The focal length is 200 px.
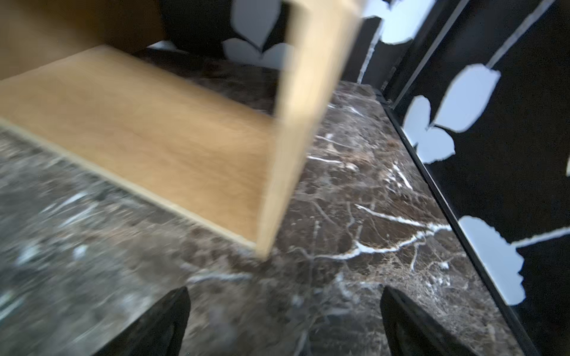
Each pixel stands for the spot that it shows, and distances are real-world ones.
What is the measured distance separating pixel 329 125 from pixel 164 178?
0.746ft

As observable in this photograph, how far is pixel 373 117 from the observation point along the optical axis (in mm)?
336

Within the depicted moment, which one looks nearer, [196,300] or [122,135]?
[196,300]

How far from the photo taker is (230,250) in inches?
6.69

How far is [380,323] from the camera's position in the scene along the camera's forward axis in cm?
16.0

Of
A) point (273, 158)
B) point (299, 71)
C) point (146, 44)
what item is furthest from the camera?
point (146, 44)

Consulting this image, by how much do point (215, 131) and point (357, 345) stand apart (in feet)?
0.730

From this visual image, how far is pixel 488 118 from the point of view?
0.900 ft

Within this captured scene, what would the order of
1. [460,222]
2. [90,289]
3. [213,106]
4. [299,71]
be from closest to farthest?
1. [299,71]
2. [90,289]
3. [213,106]
4. [460,222]

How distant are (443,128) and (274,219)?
0.373m

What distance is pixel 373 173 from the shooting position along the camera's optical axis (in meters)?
0.258

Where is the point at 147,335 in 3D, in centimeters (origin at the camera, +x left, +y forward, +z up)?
(4.6, 6.8, -4.8)

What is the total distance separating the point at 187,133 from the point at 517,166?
390 millimetres

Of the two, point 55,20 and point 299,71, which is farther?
point 55,20

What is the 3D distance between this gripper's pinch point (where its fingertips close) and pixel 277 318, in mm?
69

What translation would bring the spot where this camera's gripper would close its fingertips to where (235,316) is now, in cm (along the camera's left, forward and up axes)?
(3.5, 5.0, -4.0)

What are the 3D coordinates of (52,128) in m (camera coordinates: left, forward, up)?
(0.212, 0.184, 0.048)

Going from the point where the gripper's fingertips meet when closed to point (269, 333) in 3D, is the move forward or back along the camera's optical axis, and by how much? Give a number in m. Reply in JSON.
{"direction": "forward", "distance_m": 0.048}

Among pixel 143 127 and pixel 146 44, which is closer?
pixel 143 127

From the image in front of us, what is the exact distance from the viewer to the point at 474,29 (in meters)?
0.296

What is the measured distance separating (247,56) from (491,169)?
1.369ft

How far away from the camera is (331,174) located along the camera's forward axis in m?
0.242

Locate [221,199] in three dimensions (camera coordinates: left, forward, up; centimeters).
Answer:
(5.3, 17.4, -1.3)

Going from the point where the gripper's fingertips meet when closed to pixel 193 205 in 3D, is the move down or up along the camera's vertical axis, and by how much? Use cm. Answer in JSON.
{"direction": "up", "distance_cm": 3.4}

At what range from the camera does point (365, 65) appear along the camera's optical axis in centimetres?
39.7

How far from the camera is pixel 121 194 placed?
0.589ft

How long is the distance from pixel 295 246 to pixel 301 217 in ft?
0.098
